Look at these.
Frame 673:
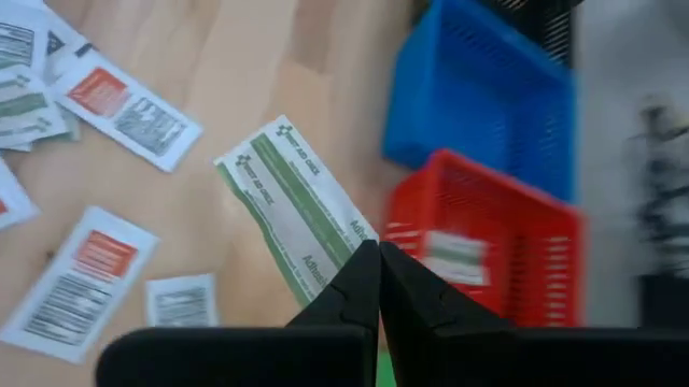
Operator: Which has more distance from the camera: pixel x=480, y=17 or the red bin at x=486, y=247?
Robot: I'd go with the red bin at x=486, y=247.
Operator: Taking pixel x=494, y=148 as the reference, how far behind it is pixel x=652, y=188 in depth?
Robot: Estimated 2.017 metres.
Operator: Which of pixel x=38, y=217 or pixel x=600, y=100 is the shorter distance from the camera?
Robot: Looks like pixel x=38, y=217.
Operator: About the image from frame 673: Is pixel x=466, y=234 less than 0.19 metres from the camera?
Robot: no
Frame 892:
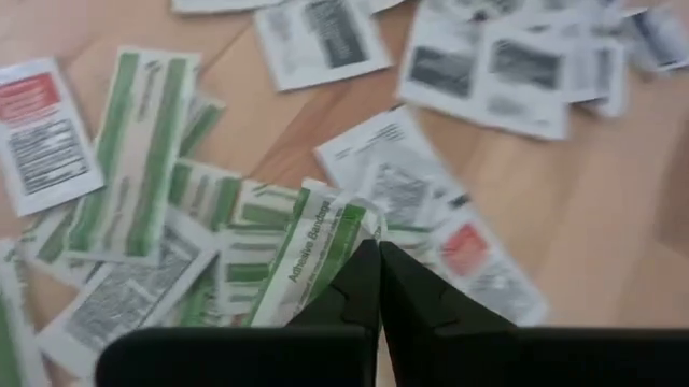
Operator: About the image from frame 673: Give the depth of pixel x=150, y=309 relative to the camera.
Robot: Around 0.170 metres.
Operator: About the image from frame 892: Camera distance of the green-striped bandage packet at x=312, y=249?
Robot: That's 0.143 metres.
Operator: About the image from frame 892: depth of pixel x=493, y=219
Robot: Close to 0.163 metres.
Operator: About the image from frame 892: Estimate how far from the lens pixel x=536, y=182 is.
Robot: I'd say 0.171 metres.
